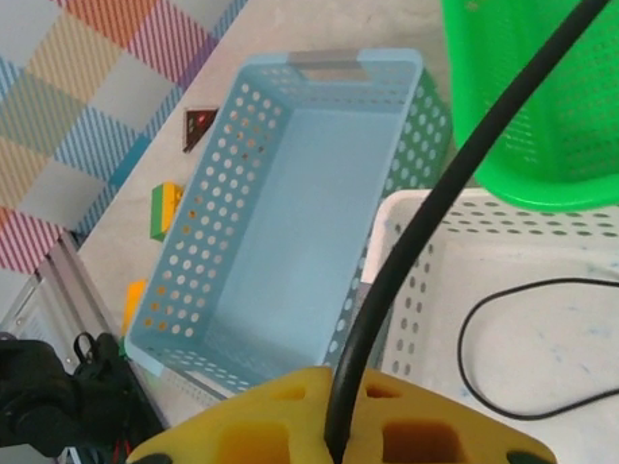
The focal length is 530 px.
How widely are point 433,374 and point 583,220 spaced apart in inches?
5.94

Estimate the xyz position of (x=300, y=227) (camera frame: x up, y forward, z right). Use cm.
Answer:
(0.5, 50.4, -0.9)

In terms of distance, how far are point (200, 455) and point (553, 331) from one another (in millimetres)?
329

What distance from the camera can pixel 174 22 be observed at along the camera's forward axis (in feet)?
2.331

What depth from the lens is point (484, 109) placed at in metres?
0.328

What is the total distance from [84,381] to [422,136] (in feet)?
1.287

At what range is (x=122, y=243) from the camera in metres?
0.679

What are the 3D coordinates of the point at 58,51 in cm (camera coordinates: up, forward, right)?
(22.2, 64.7, -30.9)

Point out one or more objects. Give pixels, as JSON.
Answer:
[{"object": "black cable", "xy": [486, 139]}]

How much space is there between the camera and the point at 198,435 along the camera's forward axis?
71 mm

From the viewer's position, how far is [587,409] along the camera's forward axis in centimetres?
32.0

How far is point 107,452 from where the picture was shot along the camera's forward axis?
0.543 m

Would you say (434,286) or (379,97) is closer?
(434,286)

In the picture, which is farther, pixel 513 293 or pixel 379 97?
pixel 379 97

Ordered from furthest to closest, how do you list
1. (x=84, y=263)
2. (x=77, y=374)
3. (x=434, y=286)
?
(x=84, y=263) → (x=77, y=374) → (x=434, y=286)

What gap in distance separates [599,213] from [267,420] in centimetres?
28.4

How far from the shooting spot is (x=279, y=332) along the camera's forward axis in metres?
0.478

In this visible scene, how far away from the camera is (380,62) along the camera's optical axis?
1.320 ft
